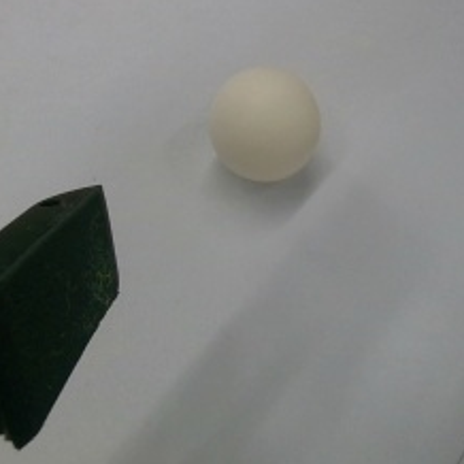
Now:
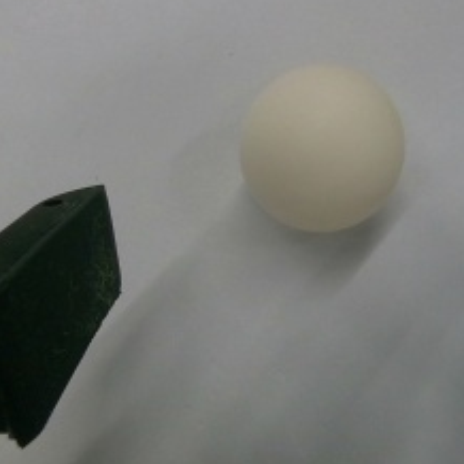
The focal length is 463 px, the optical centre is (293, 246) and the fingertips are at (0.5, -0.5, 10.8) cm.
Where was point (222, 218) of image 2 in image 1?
[201, 185]
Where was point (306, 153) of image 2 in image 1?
[252, 124]
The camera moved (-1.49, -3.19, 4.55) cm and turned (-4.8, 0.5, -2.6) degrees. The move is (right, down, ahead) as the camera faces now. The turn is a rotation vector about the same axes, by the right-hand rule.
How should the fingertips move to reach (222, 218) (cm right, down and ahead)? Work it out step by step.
In image 1: (201, 185)
Lens distortion: small
With the camera's turn undone = (201, 185) rotated by (4.8, -0.5, 2.6) degrees = (199, 141)
Disparity in y = 141 - 218 = -77 px
Pixels from centre = 141 - 246 = -105 px
Depth = (focal length * move down - pixels from centre * move ahead) / disparity = (463 * (-3.19) - (-105) * 4.55) / (-77) = (-1476.97 - (-477.75)) / (-77) = -999.22 / (-77) = 13.0 cm
Right of the camera = (x - centre x) * depth / focal length = (222 - 293) * 13.0 / 463 = -2.0 cm
Down from the camera = (y - centre y) * depth / focal length = (218 - 246) * 13.0 / 463 = -0.8 cm
From the fingertips = (right, down, depth) - fingertips = (-2.0, -0.8, 13.0) - (0.5, -0.5, 10.8) = (-2.5, -0.3, 2.2) cm
Is that point where the fingertips would close? no
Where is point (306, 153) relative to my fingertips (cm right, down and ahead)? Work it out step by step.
In image 1: (252, 124)
Lens distortion: small
With the camera's turn undone = (252, 124) rotated by (4.8, -0.5, 2.6) degrees = (253, 79)
Disparity in y = 79 - 153 = -74 px
Pixels from centre = 79 - 246 = -167 px
Depth = (focal length * move down - pixels from centre * move ahead) / disparity = (463 * (-3.19) - (-167) * 4.55) / (-74) = (-1476.97 - (-759.85)) / (-74) = -717.12 / (-74) = 9.7 cm
Right of the camera = (x - centre x) * depth / focal length = (306 - 293) * 9.7 / 463 = 0.3 cm
Down from the camera = (y - centre y) * depth / focal length = (153 - 246) * 9.7 / 463 = -1.9 cm
From the fingertips = (right, down, depth) - fingertips = (0.3, -1.9, 9.7) - (0.5, -0.5, 10.8) = (-0.2, -1.4, -1.1) cm
Is that point where the fingertips would close? maybe
